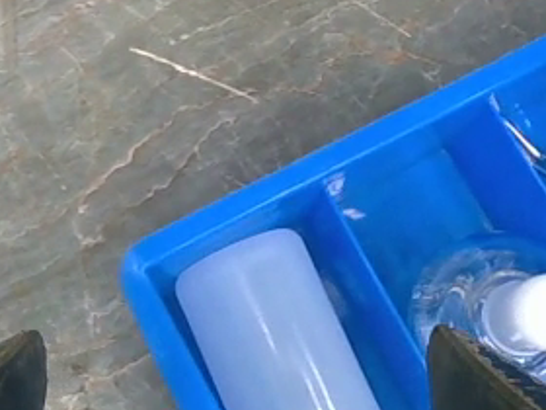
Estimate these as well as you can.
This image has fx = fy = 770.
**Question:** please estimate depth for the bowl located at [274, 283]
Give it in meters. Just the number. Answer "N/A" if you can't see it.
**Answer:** N/A

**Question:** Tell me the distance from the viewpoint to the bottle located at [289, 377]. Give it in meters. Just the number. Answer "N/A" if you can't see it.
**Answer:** 0.30

